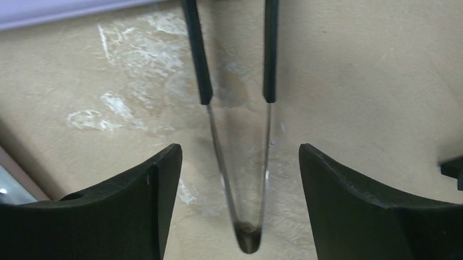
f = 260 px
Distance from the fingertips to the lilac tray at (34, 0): 140 millimetres.
